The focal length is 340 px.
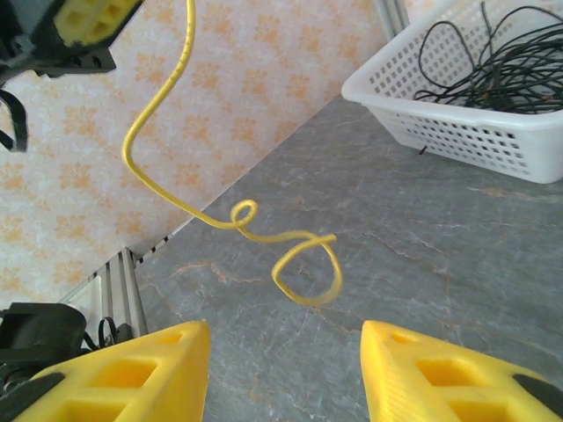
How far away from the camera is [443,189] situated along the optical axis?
1.214ft

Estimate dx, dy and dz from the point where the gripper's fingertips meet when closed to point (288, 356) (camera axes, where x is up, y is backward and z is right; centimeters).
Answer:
(-10.6, -23.3, 0.3)

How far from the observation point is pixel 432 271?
0.312 m

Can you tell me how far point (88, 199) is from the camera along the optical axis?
601 mm

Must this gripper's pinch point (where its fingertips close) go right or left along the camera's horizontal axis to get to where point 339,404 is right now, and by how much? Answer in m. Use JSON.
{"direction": "right", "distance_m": 0.044}

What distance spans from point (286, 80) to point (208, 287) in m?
0.437

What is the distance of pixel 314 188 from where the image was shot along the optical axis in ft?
1.604

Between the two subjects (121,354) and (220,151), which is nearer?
(121,354)

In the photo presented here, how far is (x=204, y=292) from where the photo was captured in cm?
45.3

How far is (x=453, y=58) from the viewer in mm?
462

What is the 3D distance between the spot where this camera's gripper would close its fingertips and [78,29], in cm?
16.5

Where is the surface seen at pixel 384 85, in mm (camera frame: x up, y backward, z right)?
(156, -435, 127)

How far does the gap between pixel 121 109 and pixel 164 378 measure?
60.1cm

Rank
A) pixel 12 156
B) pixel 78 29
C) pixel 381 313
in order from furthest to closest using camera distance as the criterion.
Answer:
pixel 12 156, pixel 381 313, pixel 78 29

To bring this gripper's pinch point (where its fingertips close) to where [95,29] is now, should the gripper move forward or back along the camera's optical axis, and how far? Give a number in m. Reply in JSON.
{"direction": "forward", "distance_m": 0.071}

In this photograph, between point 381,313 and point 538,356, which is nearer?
point 538,356

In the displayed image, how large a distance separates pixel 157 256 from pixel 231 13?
43.7 centimetres

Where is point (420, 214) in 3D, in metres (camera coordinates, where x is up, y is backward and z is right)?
(-0.007, -0.363, 0.143)

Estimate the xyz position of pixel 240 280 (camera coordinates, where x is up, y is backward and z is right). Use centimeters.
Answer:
(-9.1, -43.5, -5.6)

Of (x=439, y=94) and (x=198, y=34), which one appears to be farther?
(x=198, y=34)

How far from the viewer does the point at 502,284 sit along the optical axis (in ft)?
0.897

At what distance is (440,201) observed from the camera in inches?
14.23

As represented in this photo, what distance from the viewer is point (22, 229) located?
57.2cm

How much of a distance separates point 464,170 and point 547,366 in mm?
208

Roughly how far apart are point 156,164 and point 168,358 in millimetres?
611

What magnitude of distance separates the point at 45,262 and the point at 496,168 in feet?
2.317

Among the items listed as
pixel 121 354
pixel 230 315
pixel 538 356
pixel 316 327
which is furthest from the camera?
pixel 230 315
